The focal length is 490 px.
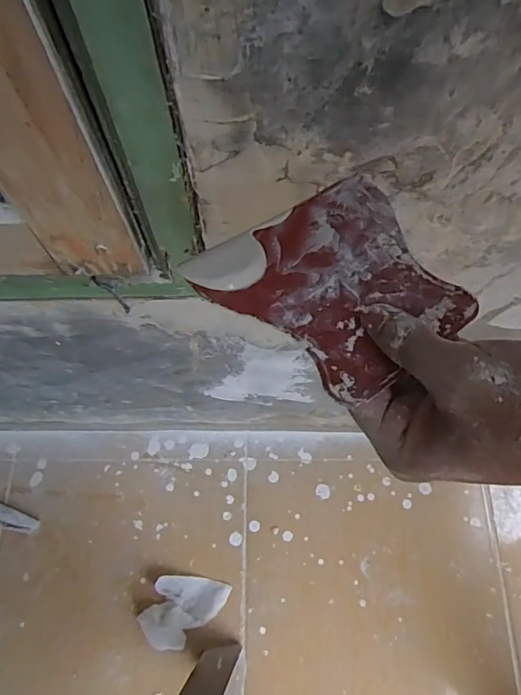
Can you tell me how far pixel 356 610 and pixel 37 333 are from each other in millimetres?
619

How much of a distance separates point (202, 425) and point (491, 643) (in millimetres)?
553

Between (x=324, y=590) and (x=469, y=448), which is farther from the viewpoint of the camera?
(x=324, y=590)

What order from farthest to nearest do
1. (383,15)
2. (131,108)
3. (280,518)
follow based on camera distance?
(280,518)
(131,108)
(383,15)

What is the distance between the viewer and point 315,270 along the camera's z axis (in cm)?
24.4

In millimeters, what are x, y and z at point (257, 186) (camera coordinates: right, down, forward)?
(-2, -99, 303)

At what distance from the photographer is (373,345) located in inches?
8.84

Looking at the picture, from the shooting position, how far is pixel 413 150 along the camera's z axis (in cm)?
27.4

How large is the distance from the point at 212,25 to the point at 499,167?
7.10 inches

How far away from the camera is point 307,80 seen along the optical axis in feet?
0.77

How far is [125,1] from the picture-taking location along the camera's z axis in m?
0.20

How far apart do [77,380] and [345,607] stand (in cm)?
53.1

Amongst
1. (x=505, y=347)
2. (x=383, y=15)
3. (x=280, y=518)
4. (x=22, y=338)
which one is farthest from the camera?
(x=280, y=518)

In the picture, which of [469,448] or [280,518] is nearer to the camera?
[469,448]

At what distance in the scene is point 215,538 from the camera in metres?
0.80

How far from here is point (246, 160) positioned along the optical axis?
0.927ft

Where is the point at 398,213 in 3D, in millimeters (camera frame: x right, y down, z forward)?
(91, -88, 324)

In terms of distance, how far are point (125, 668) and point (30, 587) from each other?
19.4 cm

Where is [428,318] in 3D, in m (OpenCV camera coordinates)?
(0.081, -0.014, 0.236)

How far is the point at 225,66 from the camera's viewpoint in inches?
8.99

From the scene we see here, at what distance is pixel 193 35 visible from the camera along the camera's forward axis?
0.21 metres

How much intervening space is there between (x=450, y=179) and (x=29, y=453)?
80.8cm

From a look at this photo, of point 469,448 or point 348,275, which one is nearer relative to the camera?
point 469,448
